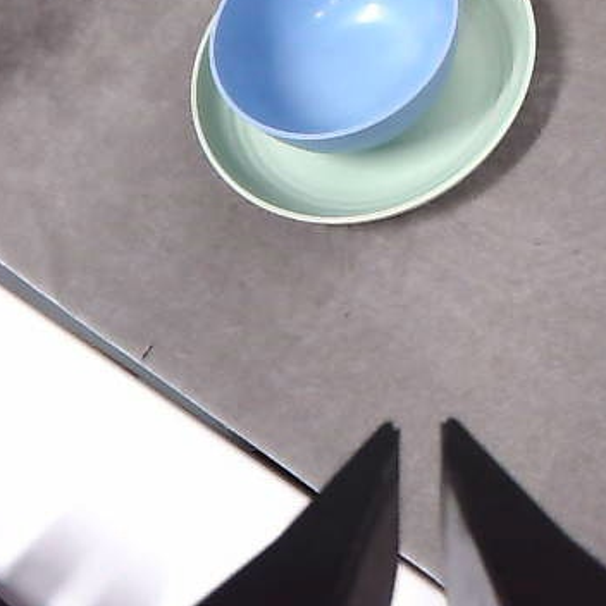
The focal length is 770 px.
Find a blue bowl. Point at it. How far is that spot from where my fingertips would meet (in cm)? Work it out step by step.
Where the fingertips would meet: at (422, 447), depth: about 12.3 cm
Blue bowl: at (336, 26), depth: about 45.3 cm
Forward = object depth - fingertip depth = 45.3 - 12.3 = 33.0 cm
Right of the fingertips: about -4.8 cm
Down from the fingertips: about -16.6 cm
Total distance = sqrt(forward^2 + right^2 + down^2) = sqrt(33.0^2 + (-4.8)^2 + (-16.6)^2) = 37.3 cm
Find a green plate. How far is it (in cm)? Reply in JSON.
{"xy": [374, 185], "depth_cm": 41.9}
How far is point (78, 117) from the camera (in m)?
0.494
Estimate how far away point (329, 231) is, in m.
0.427
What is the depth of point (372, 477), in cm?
10.0
